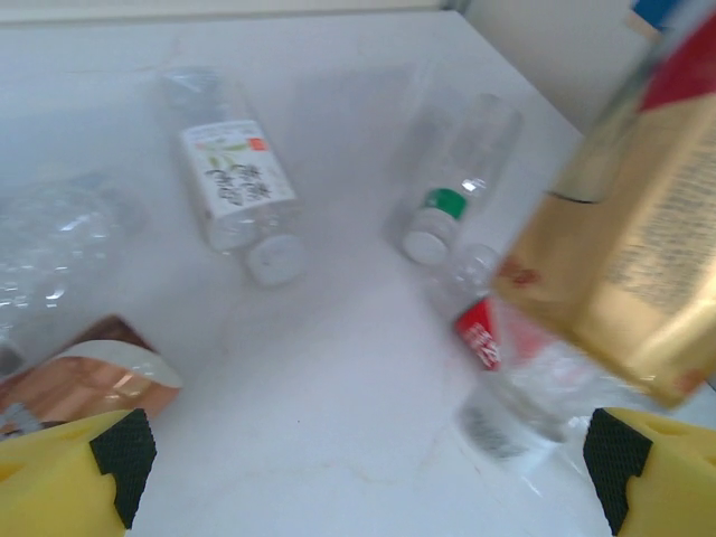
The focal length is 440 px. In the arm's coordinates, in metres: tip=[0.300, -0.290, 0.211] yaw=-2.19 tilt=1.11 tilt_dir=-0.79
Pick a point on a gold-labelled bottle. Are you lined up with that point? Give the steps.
Gold-labelled bottle: at (638, 235)
Spot straight below the gripper: (254, 526)
Offset right in the picture ≈ 0.063 m
Offset up in the picture ≈ 0.045 m
Picture right, in the arm's axes = (cos(yaw), sin(yaw)) = (cos(-2.19), sin(-2.19)) = (-0.580, -0.814)
Picture up, in the arm's axes = (-sin(yaw), cos(yaw)) = (0.814, -0.580)
Move = offset right × picture right + offset up × picture up = 0.063 × (-0.580, -0.814) + 0.045 × (0.814, -0.580) = (0.000, -0.077) m
New position = tip + move = (0.300, -0.290) + (0.000, -0.077) = (0.300, -0.367) m
Length of the move = √(0.000² + (-0.077)²) = 0.077 m
Lined up (within 0.02 m)? 0.077 ≥ 0.02, so no
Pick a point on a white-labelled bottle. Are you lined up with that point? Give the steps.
White-labelled bottle: at (235, 180)
Spot straight below the gripper: (254, 526)
Offset right in the picture ≈ -0.048 m
Offset up in the picture ≈ 0.203 m
Picture right, in the arm's axes = (cos(yaw), sin(yaw)) = (cos(-2.19), sin(-2.19)) = (-0.580, -0.814)
Picture up, in the arm's axes = (-sin(yaw), cos(yaw)) = (0.814, -0.580)
Move = offset right × picture right + offset up × picture up = -0.048 × (-0.580, -0.814) + 0.203 × (0.814, -0.580) = (0.193, -0.079) m
New position = tip + move = (0.300, -0.290) + (0.193, -0.079) = (0.493, -0.369) m
Length of the move = √(0.193² + (-0.079)²) = 0.209 m
Lined up (within 0.02 m)? 0.209 ≥ 0.02, so no
